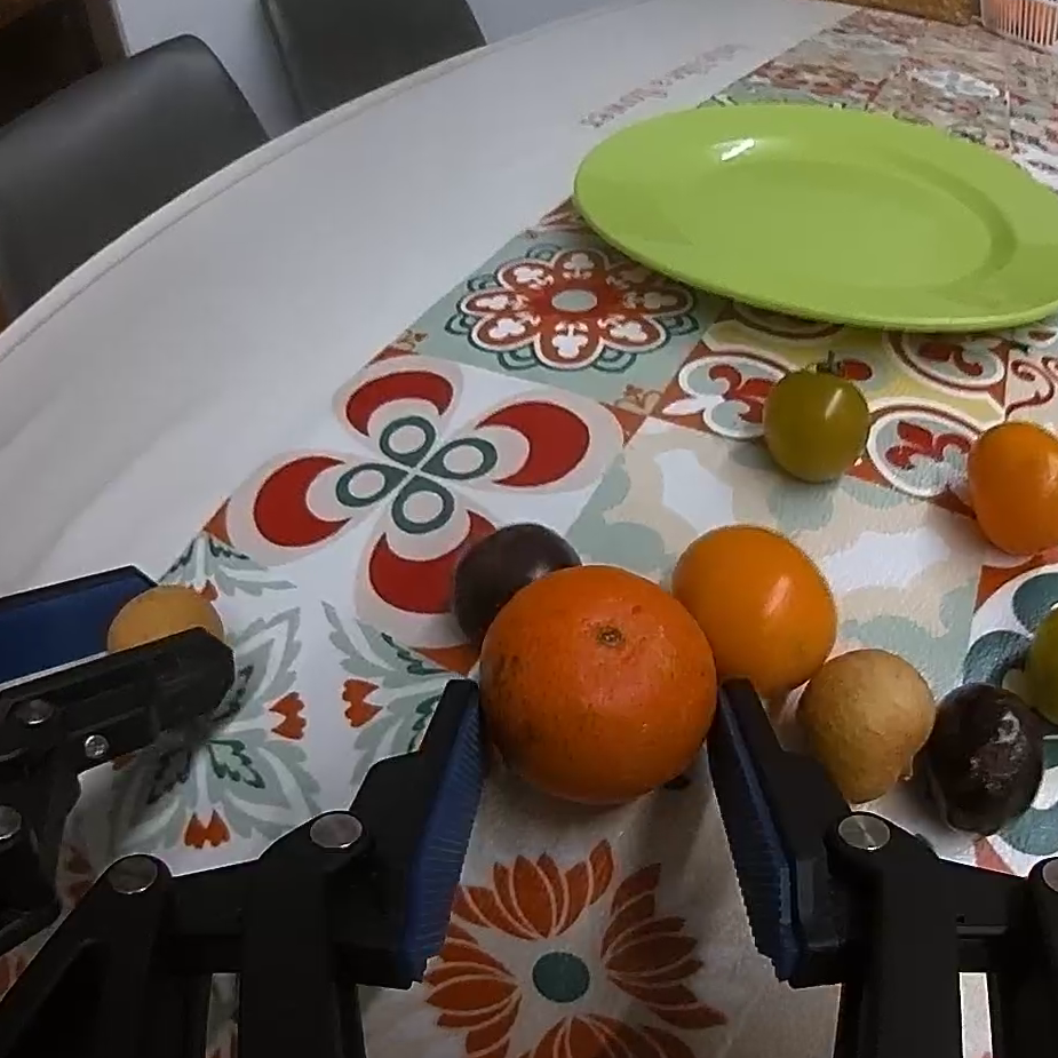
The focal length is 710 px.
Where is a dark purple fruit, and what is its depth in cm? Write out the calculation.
Pixel: (508, 558)
Edges: (453, 612), (554, 532)
Size in the image = √((554 − 453)² + (612 − 532)²) = 129 px
Real size ≈ 2.7 cm
Depth = focal length × real size / size in the image = 710 × 2.7 / 129 = 14.9 cm
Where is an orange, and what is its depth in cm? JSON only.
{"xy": [597, 671], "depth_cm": 10.2}
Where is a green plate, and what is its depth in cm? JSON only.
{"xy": [819, 213], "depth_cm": 27.1}
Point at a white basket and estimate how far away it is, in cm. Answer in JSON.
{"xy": [1035, 16], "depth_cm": 59.9}
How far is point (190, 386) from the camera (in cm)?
23.6
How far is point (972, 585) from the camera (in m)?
0.153
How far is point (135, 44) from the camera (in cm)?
63.1
